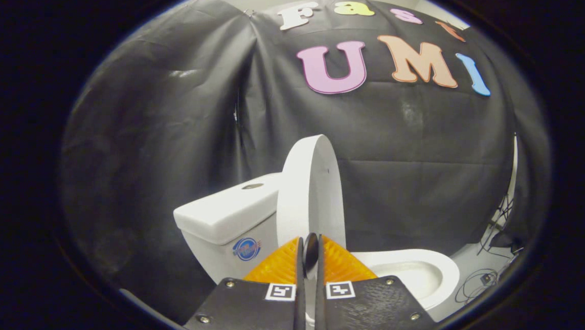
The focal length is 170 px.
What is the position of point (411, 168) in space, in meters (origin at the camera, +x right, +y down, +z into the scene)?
(0.505, 0.011, 0.586)

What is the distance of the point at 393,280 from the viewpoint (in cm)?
5.4

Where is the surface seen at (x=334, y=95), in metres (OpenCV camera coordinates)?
(0.179, -0.363, 0.685)

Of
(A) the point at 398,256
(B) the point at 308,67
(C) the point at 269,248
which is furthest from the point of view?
(B) the point at 308,67

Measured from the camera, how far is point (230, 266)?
173 mm

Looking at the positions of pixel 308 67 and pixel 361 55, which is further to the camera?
pixel 308 67

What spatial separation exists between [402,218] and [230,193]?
73.6cm

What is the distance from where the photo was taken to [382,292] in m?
0.047

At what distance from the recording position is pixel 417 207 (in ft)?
1.914

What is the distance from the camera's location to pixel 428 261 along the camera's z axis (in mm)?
302

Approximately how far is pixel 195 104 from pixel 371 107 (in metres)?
0.707

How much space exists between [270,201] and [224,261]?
12.9 centimetres

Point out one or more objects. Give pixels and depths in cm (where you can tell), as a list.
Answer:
- tank [224,214]: 18.3 cm
- white toilet lid [311,189]
- black cloth wall [413,179]: 58.4 cm

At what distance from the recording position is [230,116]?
67.1 centimetres

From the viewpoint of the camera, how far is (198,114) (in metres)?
0.528

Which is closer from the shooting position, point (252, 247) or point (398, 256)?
point (252, 247)

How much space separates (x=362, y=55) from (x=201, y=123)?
76.1 centimetres

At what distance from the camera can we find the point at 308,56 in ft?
2.254
